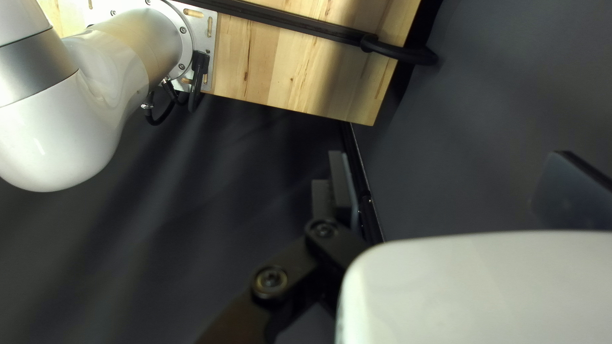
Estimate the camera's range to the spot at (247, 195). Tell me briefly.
In this image, the depth of the spot at (247, 195) is roughly 81.4cm.

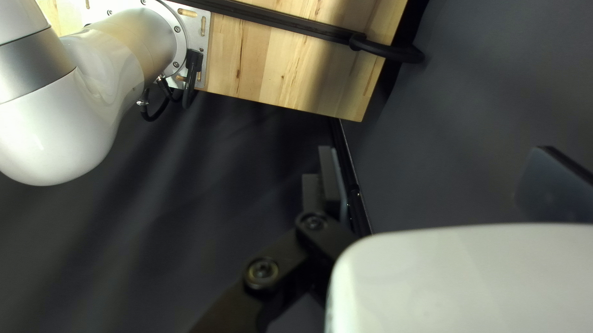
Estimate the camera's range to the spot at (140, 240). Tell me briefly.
In this image, the depth of the spot at (140, 240) is roughly 67.1cm.

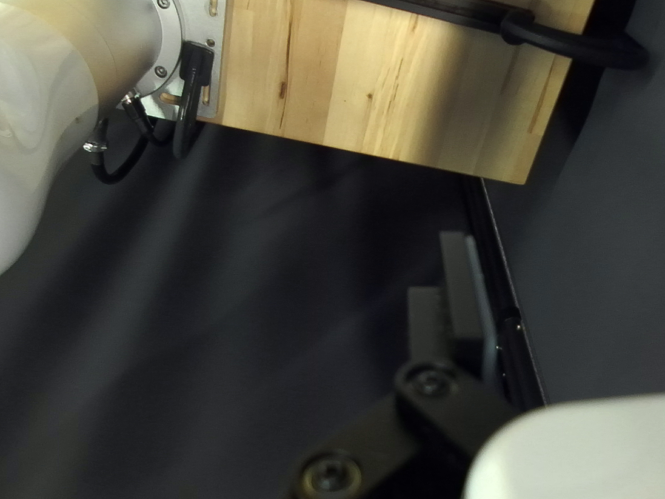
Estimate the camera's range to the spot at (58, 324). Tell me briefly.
In this image, the depth of the spot at (58, 324) is roughly 77.8cm.

